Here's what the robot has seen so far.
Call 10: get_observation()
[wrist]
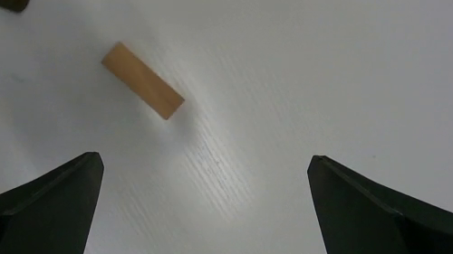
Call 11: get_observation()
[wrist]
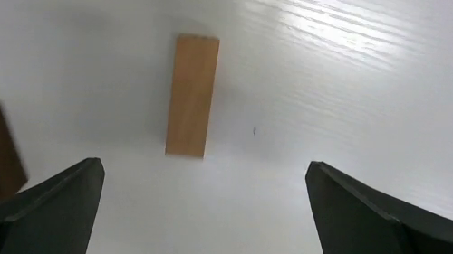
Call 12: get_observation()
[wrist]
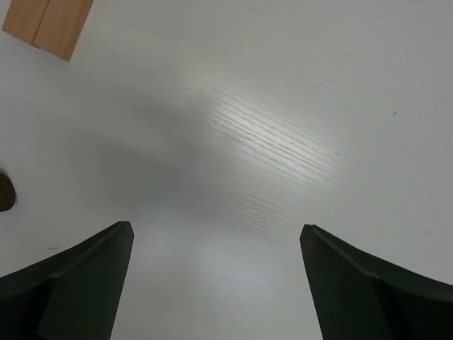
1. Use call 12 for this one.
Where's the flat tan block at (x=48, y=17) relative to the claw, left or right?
left
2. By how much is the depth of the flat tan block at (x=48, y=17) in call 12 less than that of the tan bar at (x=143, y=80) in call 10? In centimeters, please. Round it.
6
